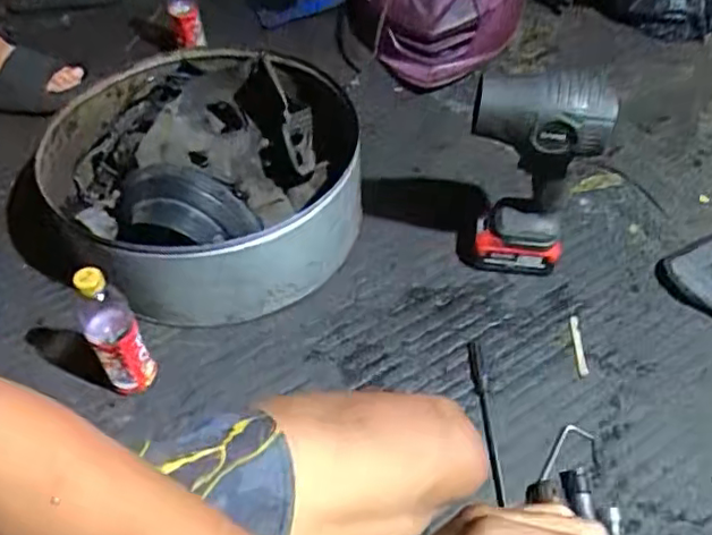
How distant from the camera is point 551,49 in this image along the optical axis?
1.156 metres

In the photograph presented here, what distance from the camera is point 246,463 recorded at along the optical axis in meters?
0.482

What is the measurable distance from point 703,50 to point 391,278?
73.5cm

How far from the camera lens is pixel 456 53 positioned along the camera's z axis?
1163 mm

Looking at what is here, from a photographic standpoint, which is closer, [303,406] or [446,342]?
[303,406]

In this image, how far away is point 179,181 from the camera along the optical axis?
771 millimetres

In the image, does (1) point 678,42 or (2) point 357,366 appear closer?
(2) point 357,366

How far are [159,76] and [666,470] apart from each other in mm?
880

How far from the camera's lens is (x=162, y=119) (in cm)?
89.2

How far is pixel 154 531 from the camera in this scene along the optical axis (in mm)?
309

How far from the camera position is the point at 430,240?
99.9 centimetres

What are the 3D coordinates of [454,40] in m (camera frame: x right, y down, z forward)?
(0.167, -0.386, 1.134)

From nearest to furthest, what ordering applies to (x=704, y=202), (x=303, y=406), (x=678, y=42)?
1. (x=303, y=406)
2. (x=704, y=202)
3. (x=678, y=42)

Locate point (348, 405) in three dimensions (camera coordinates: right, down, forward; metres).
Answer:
(-0.006, 0.115, 0.555)

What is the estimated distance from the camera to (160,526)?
0.311 metres

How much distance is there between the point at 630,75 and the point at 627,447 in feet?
2.208

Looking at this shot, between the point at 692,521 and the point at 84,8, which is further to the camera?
the point at 84,8

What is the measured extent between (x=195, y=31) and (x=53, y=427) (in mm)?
1026

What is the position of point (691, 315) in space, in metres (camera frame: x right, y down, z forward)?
(0.439, 0.063, 0.875)

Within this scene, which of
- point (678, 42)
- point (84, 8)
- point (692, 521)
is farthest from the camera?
point (84, 8)

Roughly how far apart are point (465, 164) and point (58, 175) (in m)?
0.628

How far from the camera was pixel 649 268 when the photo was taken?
0.931 metres

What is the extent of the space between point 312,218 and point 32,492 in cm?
52.6
